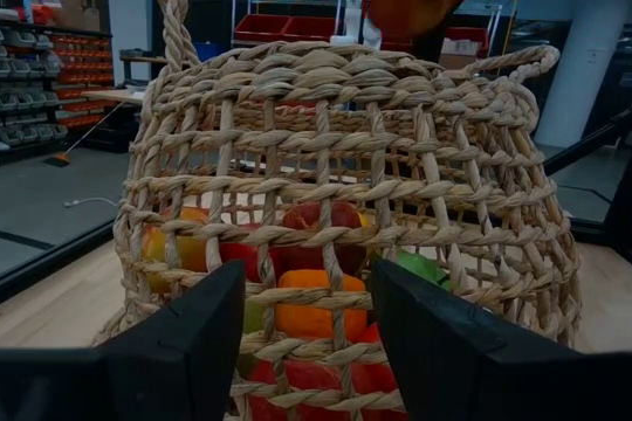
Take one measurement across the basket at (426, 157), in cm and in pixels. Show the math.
Physical size ≈ 23.3 cm
Opposite edges: (122, 199), (575, 254)
Apparent size = √((575 − 122)² + (254 − 199)²) = 456 px
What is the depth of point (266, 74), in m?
0.171
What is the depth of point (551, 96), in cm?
452.5
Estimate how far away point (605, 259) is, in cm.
59.9
